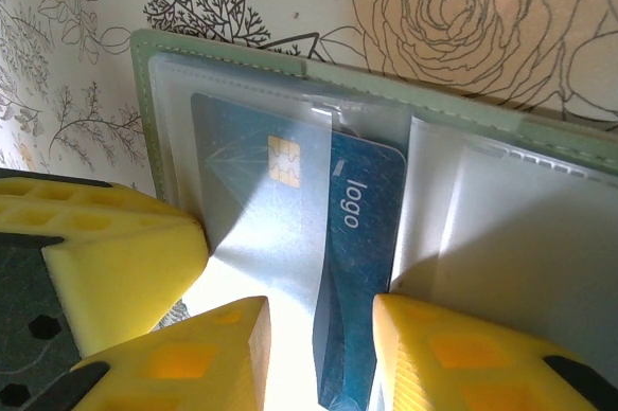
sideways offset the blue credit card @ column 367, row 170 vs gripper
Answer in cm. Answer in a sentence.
The horizontal offset in the image from the tool tip to the blue credit card @ column 367, row 170 is 0.8 centimetres to the right.
